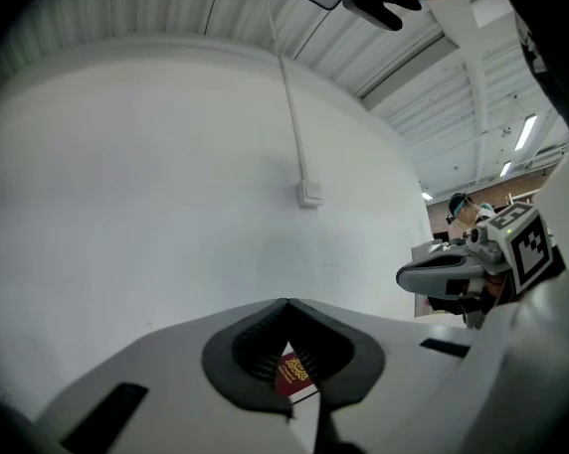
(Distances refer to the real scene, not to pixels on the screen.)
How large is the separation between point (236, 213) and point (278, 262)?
19.5 cm

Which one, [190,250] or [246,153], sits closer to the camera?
[190,250]

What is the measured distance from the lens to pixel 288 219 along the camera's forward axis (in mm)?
502

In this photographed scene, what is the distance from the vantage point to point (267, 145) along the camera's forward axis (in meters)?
0.520

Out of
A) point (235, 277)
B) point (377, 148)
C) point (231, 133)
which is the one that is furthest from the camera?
point (377, 148)

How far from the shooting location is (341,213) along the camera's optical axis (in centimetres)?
63.4

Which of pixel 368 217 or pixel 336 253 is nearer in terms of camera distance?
pixel 336 253

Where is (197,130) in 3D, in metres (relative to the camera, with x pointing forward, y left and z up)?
(0.406, 0.288, 0.319)

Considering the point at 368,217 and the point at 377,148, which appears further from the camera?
the point at 377,148

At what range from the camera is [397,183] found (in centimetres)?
108.8

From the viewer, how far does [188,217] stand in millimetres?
360

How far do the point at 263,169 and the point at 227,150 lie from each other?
0.135m

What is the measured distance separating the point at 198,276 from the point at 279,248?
0.244m

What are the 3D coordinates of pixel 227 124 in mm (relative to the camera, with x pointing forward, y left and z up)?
(460, 206, 369)

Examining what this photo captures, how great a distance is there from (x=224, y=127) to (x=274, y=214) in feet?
1.176

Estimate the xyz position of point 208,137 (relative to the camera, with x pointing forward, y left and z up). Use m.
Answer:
(0.420, 0.250, 0.295)

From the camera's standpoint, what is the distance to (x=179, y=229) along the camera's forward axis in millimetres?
344

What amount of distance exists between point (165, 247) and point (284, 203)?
37.6 centimetres

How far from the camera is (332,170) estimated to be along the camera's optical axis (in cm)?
66.6

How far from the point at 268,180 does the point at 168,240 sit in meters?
0.350

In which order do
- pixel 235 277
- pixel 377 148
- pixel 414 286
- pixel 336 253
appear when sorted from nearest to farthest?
pixel 414 286 < pixel 235 277 < pixel 336 253 < pixel 377 148

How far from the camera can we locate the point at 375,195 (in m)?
0.826

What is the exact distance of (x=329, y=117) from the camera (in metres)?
0.779
